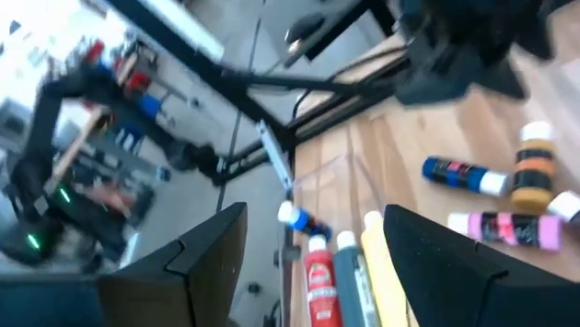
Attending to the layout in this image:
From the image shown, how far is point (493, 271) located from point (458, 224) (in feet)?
1.102

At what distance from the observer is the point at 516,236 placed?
30.8 cm

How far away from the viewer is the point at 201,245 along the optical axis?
7.1 cm

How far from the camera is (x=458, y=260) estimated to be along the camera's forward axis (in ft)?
0.217

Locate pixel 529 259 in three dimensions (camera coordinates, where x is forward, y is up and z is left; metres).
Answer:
(0.314, -0.101, -0.253)

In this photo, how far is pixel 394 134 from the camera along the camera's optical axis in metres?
0.521

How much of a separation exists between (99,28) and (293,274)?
529.5 cm

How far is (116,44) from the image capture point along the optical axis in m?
4.567

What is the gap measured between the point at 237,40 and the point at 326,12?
3862mm

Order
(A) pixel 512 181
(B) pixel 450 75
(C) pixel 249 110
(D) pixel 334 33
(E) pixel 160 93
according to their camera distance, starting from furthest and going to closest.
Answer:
(E) pixel 160 93 > (D) pixel 334 33 > (C) pixel 249 110 > (A) pixel 512 181 > (B) pixel 450 75

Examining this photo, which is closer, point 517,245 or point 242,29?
point 517,245

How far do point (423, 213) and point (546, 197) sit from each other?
0.449ft

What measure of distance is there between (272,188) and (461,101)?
169.6 centimetres

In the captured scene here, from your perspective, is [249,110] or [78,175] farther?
[78,175]

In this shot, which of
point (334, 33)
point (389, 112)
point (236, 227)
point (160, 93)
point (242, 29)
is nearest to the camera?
point (236, 227)

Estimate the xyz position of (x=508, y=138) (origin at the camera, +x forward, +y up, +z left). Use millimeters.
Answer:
(390, 33, -287)

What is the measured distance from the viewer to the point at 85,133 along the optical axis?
2876 millimetres

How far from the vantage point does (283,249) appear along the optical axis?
21.68 inches

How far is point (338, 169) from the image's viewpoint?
57.0cm

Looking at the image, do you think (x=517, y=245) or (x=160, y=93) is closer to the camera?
(x=517, y=245)

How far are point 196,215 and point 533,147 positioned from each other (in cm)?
257.7

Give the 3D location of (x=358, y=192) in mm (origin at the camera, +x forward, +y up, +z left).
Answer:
(510, -49, -117)

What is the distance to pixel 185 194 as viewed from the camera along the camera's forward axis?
2970 mm
